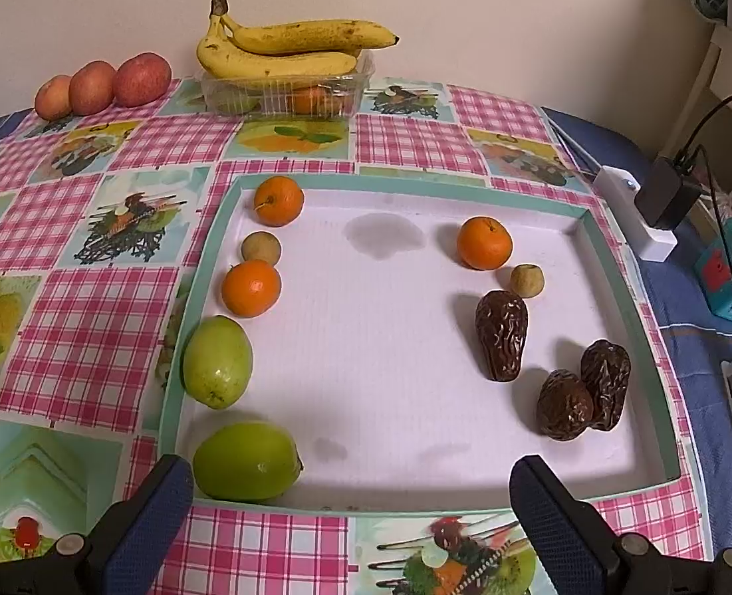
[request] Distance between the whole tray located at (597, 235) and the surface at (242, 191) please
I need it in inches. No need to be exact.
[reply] 11
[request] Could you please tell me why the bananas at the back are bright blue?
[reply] The bananas are actually yellow, not blue.
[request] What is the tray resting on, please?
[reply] A patterned, pink-checked tablecloth
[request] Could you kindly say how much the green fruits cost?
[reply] Sorry, the photo can't tell me that.
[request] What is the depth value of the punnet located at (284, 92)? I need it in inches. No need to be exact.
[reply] 15
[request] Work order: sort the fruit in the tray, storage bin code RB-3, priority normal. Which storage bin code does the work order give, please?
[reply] RB-3
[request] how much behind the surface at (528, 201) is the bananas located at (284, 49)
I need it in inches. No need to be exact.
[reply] 3
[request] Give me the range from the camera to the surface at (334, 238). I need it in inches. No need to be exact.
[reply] 11
